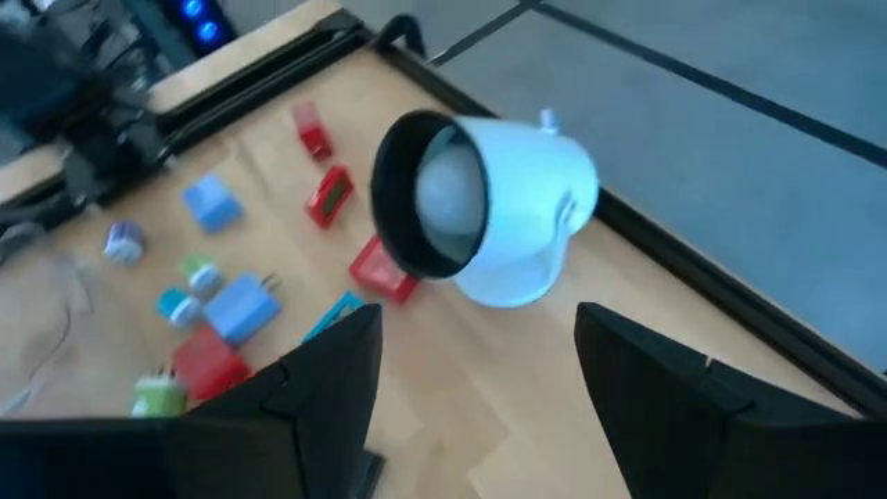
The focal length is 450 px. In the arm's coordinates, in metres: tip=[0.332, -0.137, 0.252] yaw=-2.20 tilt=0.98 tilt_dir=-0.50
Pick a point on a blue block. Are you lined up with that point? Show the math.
Blue block: pixel (241, 309)
Spot straight below the gripper: (525, 478)
Error right in the picture: about -0.245 m
Error up in the picture: about 0.141 m
Picture right, in the arm's axes = (cos(yaw), sin(yaw)) = (cos(-2.20), sin(-2.20)) = (-0.589, -0.808)
Picture up, in the arm's axes = (-sin(yaw), cos(yaw)) = (0.808, -0.589)
Move = error right * picture right + error up * picture up = -0.245 * (-0.589, -0.808) + 0.141 * (0.808, -0.589) = (0.258, 0.115) m
Target = tip + move = (0.332, -0.137) + (0.258, 0.115) = (0.590, -0.022) m
Length of the move = sqrt(0.258^2 + 0.115^2) = 0.282 m
Lined up (within 0.02 m)? 0.282 >= 0.02, so no
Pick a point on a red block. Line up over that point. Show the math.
Red block: pixel (211, 368)
Spot straight below the gripper: (525, 478)
Error right in the picture: about -0.260 m
Error up in the picture: about 0.087 m
Picture right, in the arm's axes = (cos(yaw), sin(yaw)) = (cos(-2.20), sin(-2.20)) = (-0.589, -0.808)
Picture up, in the arm's axes = (-sin(yaw), cos(yaw)) = (0.808, -0.589)
Move = error right * picture right + error up * picture up = -0.260 * (-0.589, -0.808) + 0.087 * (0.808, -0.589) = (0.223, 0.159) m
Target = tip + move = (0.332, -0.137) + (0.223, 0.159) = (0.555, 0.022) m
Length of the move = sqrt(0.223^2 + 0.159^2) = 0.274 m
Lined up already (within 0.02 m)? 0.274 >= 0.02, so no
